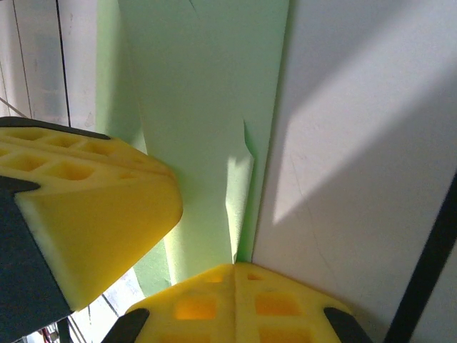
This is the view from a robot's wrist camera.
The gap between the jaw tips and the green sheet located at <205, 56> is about 7.1 centimeters.
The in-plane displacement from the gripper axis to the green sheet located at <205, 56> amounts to 0.9 centimeters left and 6.6 centimeters up.
